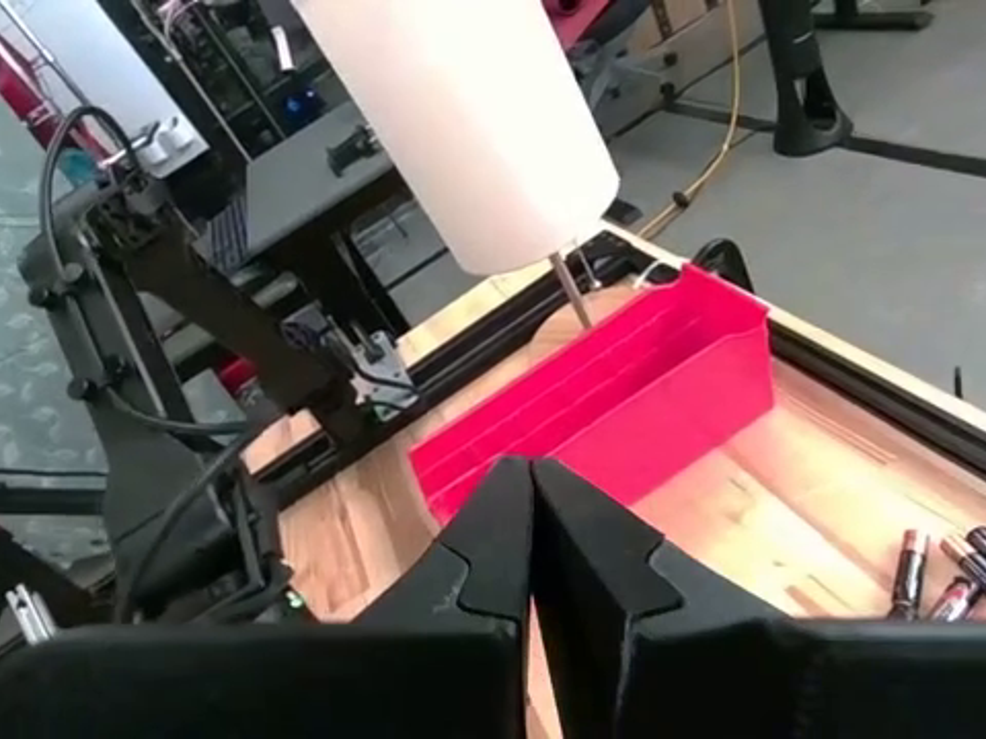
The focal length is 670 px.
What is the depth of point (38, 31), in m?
2.469
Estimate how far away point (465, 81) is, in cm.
45.7
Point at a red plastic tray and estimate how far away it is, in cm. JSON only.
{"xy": [646, 393], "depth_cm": 46.9}
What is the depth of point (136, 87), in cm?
267.0
